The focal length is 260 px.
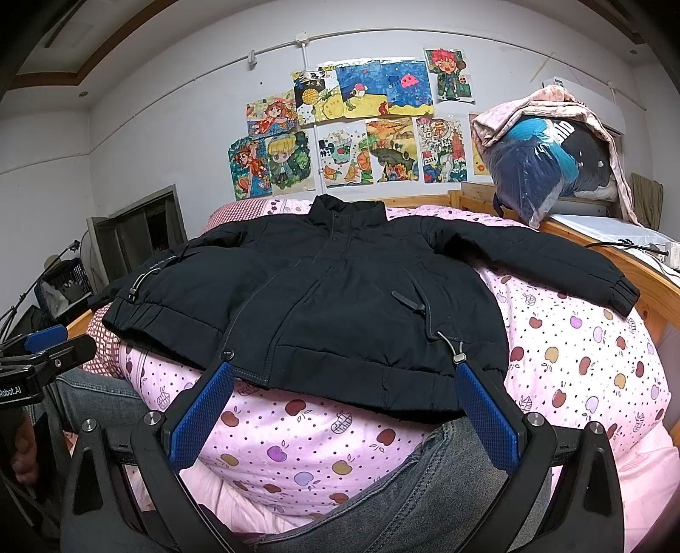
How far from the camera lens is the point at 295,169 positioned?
51.86 inches

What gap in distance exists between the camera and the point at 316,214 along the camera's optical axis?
28.89 inches

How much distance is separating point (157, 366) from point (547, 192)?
2.758 ft

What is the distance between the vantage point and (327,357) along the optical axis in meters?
0.23

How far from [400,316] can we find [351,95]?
134.0cm

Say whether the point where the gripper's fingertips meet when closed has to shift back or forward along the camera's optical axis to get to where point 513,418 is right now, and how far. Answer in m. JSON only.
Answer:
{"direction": "back", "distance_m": 0.065}

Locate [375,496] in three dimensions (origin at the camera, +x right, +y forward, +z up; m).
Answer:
(0.028, 0.163, -0.171)

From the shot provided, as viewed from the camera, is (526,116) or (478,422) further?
(526,116)

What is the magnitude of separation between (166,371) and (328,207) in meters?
0.65

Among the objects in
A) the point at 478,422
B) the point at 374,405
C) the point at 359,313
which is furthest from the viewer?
the point at 359,313

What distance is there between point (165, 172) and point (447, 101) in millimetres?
1807

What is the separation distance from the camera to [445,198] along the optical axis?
1.24m

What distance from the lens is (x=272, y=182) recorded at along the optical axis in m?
1.36

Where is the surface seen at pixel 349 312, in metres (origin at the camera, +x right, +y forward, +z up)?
(0.008, 0.260, -0.024)

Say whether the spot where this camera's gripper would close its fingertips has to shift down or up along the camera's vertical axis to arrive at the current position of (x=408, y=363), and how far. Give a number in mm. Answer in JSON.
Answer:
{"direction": "down", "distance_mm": 32}

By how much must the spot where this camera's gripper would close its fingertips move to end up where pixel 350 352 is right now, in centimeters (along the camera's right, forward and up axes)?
(0.7, 10.0, -2.1)

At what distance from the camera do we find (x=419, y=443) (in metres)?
0.23

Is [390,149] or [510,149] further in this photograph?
[390,149]

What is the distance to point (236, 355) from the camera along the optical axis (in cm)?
22.1

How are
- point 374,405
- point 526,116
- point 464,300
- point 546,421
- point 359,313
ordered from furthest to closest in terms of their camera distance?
point 526,116 > point 464,300 > point 359,313 > point 374,405 > point 546,421

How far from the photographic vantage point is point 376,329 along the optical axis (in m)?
0.24

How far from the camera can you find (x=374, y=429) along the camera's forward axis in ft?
0.75

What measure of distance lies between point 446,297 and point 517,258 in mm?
147

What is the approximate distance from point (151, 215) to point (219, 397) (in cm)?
210.3

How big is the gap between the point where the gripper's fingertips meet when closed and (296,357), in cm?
10.5

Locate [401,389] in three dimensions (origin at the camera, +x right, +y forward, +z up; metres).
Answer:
(0.052, 0.212, -0.089)

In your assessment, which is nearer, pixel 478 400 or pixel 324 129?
pixel 478 400
